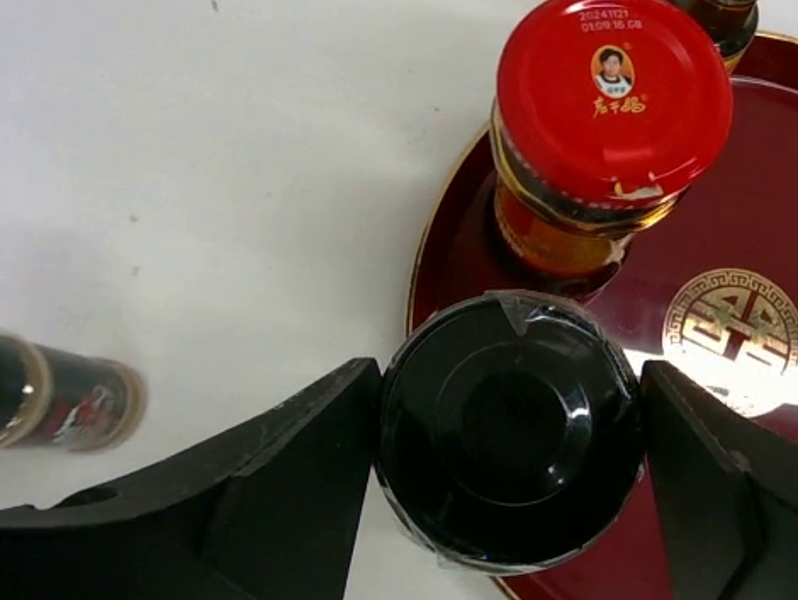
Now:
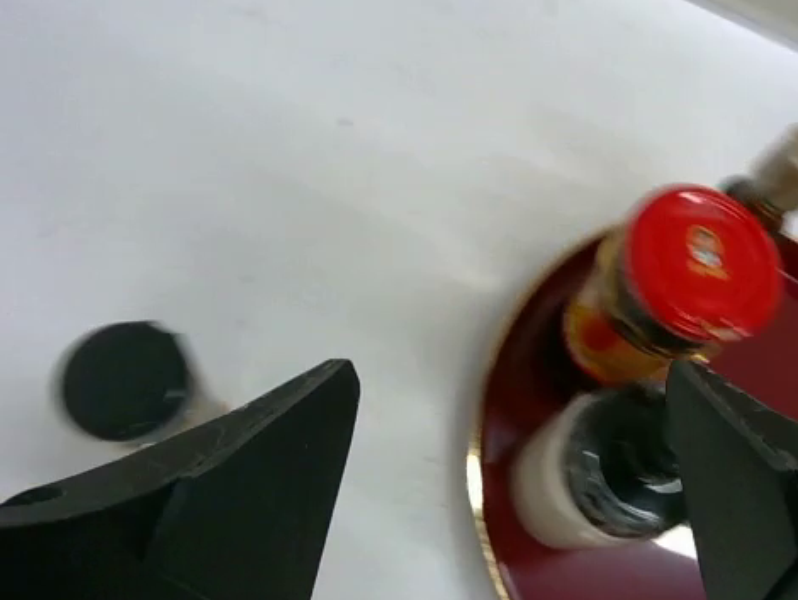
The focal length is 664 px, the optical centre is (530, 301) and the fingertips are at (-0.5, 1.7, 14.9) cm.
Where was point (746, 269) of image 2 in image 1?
[674, 91]
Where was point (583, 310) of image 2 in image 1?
[502, 188]
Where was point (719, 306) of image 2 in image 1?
[641, 154]
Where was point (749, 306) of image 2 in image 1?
[687, 144]
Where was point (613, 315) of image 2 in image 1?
[520, 191]
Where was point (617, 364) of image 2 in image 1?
[552, 251]
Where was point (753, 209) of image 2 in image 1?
[697, 6]
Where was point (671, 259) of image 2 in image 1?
[562, 102]
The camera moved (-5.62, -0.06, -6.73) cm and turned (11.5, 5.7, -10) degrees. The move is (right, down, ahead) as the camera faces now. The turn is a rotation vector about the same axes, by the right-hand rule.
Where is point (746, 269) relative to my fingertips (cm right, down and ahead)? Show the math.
Same point in image 1: (674, 91)
Lens distortion: small
Without the rotation = (674, 91) rotated by (-11.5, -5.7, 10) degrees = (623, 253)
Disparity in x = 623 − 746 = -123 px
Pixels from centre = 623 − 530 = 93 px
Depth = (focal length × move right − pixels from centre × move ahead) / disparity = (664 × (-5.62) − 93 × (-6.73)) / (-123) = (-3731.68 − (-625.89)) / (-123) = -3105.79 / (-123) = 25.3 cm
Right of the camera = (x − centre x) × depth / focal length = (746 − 530) × 25.3 / 664 = 8.2 cm
Down from the camera = (y − centre y) × depth / focal length = (269 − 301) × 25.3 / 664 = -1.2 cm
Offset = (right, down, depth) − fingertips = (8.2, -1.2, 25.3) − (-0.5, 1.7, 14.9) = (8.7, -2.9, 10.4) cm
Between the fingers? no
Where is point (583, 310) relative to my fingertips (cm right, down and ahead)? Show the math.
Same point in image 1: (502, 188)
Lens distortion: small
Without the rotation = (502, 188) rotated by (-11.5, -5.7, 10) degrees = (445, 313)
Disparity in x = 445 − 583 = -138 px
Pixels from centre = 445 − 530 = -85 px
Depth = (focal length × move right − pixels from centre × move ahead) / disparity = (664 × (-5.62) − (-85) × (-6.73)) / (-138) = (-3731.68 − 572.05) / (-138) = -4303.73 / (-138) = 31.2 cm
Right of the camera = (x − centre x) × depth / focal length = (583 − 530) × 31.2 / 664 = 2.5 cm
Down from the camera = (y − centre y) × depth / focal length = (310 − 301) × 31.2 / 664 = 0.4 cm
Offset = (right, down, depth) − fingertips = (2.5, 0.4, 31.2) − (-0.5, 1.7, 14.9) = (3.0, -1.3, 16.3) cm
Between the fingers? no
